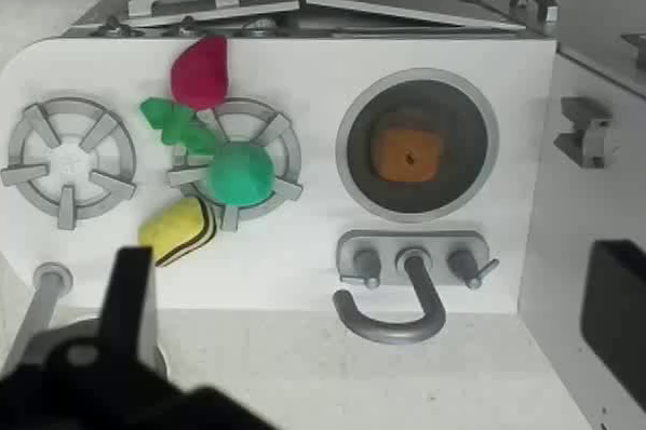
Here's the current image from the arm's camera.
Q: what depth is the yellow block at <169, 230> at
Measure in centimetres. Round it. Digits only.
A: 86
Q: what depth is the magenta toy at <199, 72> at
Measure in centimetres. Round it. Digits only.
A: 76
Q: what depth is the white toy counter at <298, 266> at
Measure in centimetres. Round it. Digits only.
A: 88
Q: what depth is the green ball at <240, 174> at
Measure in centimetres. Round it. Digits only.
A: 79
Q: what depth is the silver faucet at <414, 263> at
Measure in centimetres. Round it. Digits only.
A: 84
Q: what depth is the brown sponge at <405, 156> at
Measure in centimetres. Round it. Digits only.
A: 81
